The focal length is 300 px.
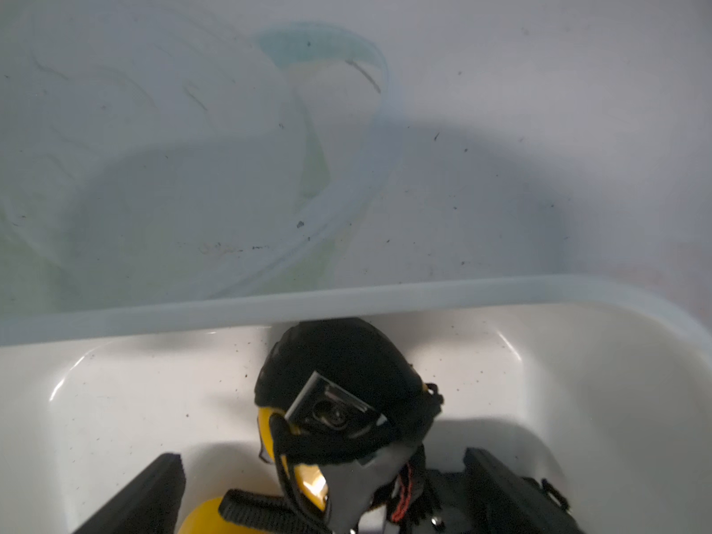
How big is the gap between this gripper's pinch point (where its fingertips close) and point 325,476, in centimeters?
1.0

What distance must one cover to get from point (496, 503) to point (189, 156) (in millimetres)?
151

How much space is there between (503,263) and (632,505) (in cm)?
9.0

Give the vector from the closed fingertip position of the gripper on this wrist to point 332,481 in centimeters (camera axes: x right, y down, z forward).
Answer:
(0.3, 1.1, 0.5)

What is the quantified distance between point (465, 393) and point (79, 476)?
0.18 metres

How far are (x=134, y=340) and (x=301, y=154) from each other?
0.10 m

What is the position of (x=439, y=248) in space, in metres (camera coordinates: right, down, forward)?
(0.035, -0.007, 0.136)

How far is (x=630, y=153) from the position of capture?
14.6 centimetres

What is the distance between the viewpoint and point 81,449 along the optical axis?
0.12m

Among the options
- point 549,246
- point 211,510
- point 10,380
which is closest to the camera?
point 10,380

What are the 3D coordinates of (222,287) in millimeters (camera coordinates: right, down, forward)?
(-59, 9, 124)

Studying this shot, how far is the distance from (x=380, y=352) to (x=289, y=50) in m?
0.12

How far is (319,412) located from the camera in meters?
0.10

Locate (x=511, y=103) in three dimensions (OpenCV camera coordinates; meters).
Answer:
(0.063, -0.063, 0.138)

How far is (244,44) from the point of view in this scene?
122 millimetres

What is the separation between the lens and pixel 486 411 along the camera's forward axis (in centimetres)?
14.1

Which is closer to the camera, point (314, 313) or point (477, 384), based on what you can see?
point (314, 313)

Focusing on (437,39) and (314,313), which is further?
(437,39)

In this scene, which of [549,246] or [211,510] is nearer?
[211,510]

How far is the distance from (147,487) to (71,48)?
15.5 centimetres

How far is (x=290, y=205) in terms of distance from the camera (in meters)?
0.13

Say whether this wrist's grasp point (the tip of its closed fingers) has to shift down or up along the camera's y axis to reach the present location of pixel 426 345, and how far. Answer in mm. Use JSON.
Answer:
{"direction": "up", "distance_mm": 23}

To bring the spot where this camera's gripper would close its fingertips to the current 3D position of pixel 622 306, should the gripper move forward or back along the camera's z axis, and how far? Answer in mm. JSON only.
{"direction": "back", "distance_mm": 17}

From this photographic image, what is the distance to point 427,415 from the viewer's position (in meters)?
0.10

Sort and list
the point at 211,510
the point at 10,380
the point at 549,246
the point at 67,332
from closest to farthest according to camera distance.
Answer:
the point at 67,332, the point at 10,380, the point at 211,510, the point at 549,246

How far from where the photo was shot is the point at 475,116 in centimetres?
13.6

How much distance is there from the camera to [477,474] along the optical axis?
8.5 cm
